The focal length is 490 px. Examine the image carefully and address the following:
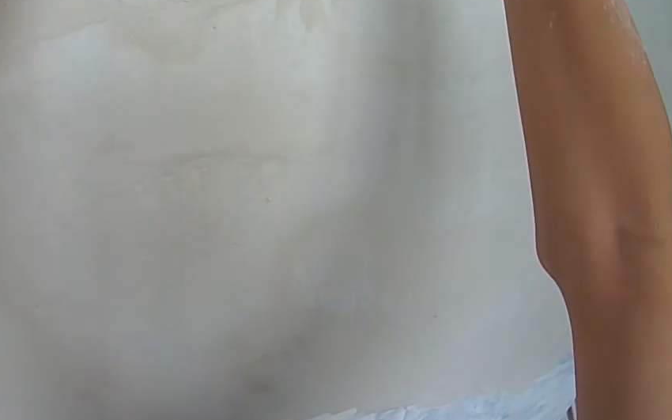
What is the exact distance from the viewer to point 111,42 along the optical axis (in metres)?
0.254

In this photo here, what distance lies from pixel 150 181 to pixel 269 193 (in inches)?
3.29

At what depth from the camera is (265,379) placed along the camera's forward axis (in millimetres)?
425

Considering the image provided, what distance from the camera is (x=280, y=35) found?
29.2cm

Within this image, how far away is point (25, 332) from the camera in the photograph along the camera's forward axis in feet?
1.037

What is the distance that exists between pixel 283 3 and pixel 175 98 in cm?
9.1

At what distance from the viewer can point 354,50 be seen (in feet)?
1.030

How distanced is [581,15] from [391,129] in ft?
0.640

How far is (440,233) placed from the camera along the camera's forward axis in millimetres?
414

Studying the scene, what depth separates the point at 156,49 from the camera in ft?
0.877

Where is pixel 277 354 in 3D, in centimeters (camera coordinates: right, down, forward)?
(-4.7, 12.8, 41.3)

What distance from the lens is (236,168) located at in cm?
32.1

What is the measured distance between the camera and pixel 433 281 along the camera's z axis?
0.438m

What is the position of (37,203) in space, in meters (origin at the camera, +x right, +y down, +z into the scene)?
(-0.195, -0.001, 0.277)

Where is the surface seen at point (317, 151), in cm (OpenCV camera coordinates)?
(-1.2, -4.1, 33.7)
